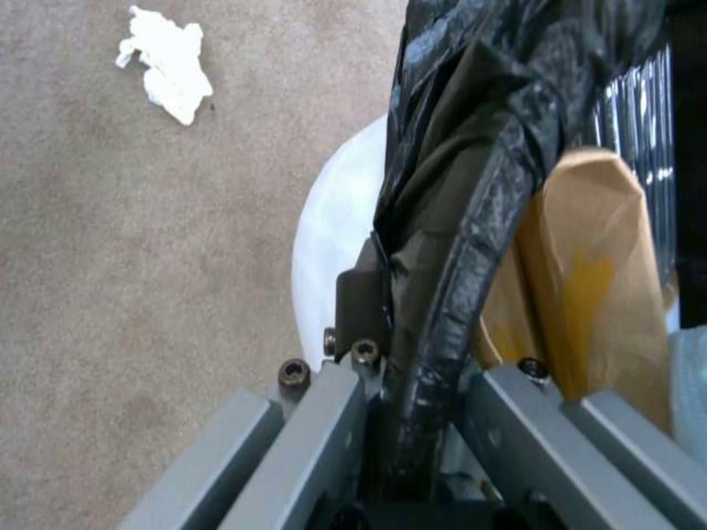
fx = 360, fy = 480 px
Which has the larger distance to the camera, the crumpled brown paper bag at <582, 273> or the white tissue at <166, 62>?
white tissue
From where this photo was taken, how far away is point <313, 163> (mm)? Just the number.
552
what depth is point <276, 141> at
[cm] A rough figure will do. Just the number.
52
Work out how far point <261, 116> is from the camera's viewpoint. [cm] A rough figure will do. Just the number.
51
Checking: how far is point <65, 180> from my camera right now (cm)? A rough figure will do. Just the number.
37
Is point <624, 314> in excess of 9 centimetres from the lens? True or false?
True
